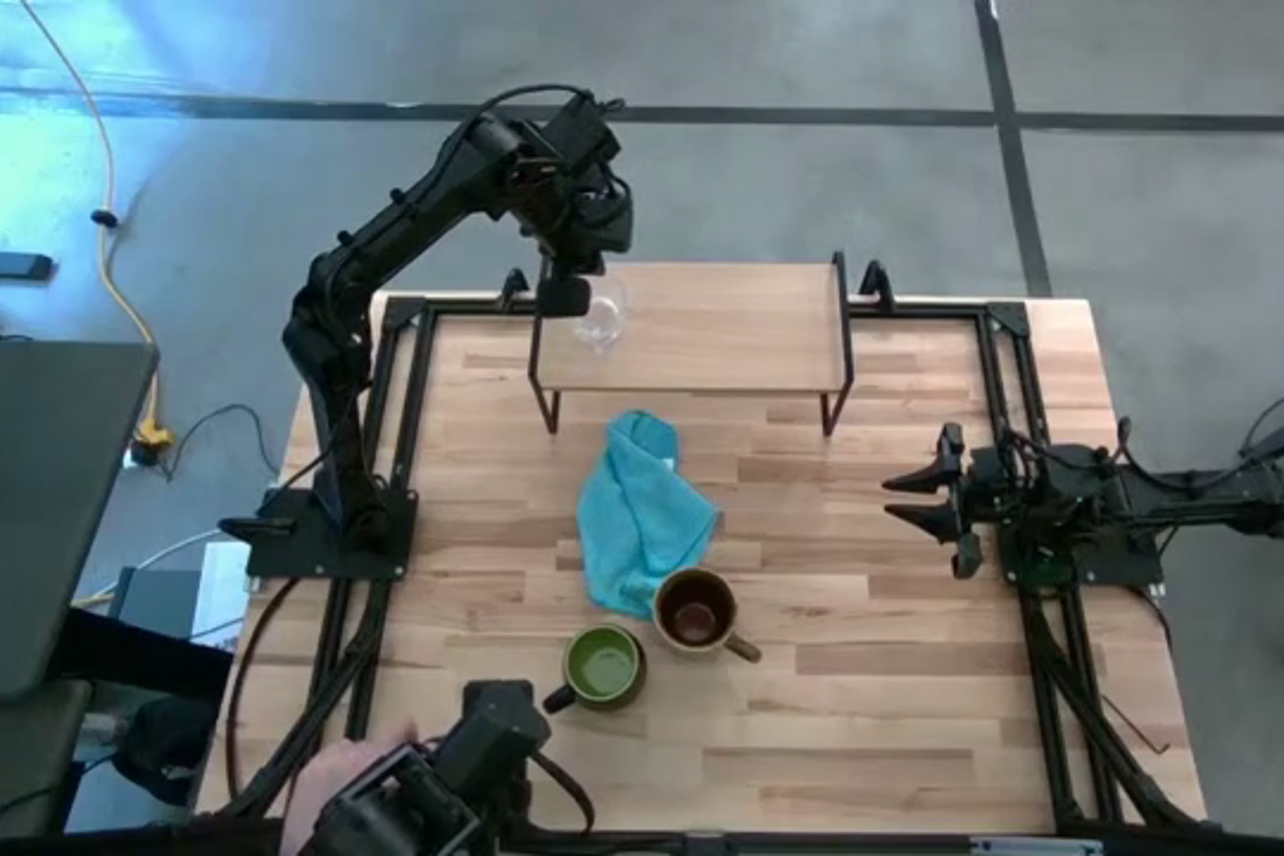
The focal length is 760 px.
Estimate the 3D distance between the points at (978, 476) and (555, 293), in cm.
50.5
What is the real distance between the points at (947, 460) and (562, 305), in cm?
47.9
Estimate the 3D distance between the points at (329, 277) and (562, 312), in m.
0.253
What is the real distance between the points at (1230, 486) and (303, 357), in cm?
100.5
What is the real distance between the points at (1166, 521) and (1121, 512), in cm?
12.8
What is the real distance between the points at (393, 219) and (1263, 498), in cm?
97.3
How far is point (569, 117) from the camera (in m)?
0.759
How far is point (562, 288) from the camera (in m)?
0.851
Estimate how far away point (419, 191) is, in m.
0.706
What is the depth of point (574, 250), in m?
0.863
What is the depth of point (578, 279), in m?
0.850
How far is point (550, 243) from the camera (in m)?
0.843
